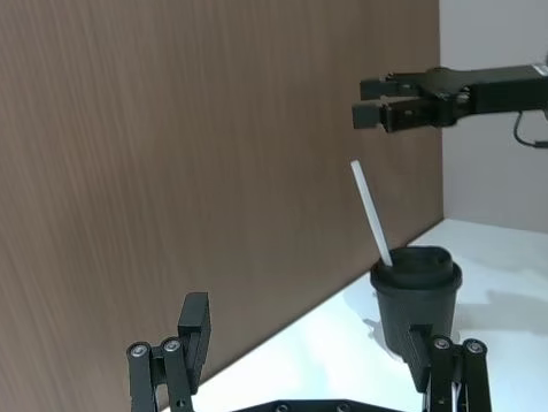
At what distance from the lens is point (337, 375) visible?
1.460 feet

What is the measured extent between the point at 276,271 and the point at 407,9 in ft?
1.408

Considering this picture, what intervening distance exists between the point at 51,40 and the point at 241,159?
0.205 m

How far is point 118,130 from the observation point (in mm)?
374

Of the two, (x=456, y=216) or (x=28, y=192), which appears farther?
(x=456, y=216)

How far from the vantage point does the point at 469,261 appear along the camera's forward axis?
26.60 inches

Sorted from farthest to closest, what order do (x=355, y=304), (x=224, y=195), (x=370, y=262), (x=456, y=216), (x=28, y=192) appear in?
(x=456, y=216) → (x=370, y=262) → (x=355, y=304) → (x=224, y=195) → (x=28, y=192)

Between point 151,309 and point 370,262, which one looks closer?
point 151,309

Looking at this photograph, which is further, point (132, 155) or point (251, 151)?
point (251, 151)

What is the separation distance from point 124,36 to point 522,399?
467mm

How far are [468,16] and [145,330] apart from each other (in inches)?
25.88

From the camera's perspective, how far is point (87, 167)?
1.183 ft

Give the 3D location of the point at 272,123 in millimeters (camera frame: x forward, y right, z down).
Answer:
(499, -1, -90)

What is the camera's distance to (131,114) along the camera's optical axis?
1.248ft

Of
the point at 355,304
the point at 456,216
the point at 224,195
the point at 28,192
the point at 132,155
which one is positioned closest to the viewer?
the point at 28,192

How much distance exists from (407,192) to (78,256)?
0.533 m

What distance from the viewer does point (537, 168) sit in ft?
2.328

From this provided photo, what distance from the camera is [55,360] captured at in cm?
36.5

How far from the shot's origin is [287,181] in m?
0.529

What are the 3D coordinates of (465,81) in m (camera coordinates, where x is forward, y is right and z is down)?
(0.341, 0.146, -0.095)

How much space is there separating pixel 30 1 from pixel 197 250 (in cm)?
24.6

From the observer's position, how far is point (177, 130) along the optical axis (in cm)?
41.4

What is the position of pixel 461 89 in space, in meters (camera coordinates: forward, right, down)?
(0.330, 0.138, -0.086)
